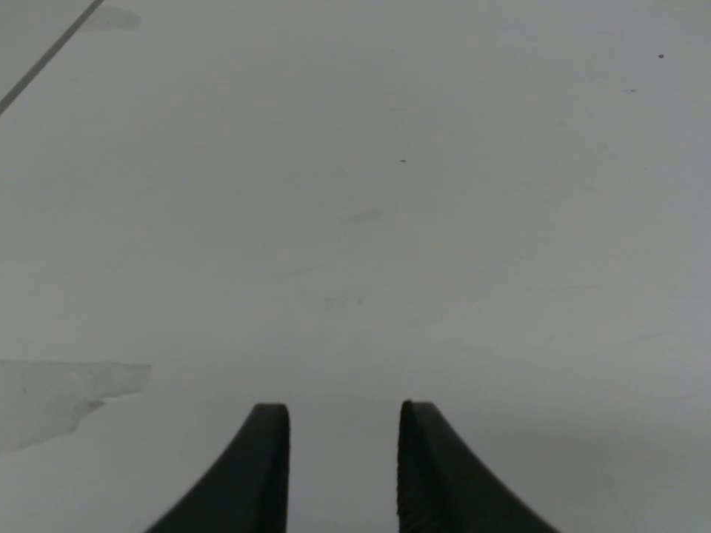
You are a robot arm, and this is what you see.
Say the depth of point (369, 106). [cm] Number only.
38.1
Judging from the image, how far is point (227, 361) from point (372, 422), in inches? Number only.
2.4
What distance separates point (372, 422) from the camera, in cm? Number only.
23.4
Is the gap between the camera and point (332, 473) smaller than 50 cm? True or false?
true
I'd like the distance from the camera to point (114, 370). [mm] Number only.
257
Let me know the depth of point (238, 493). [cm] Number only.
8.4
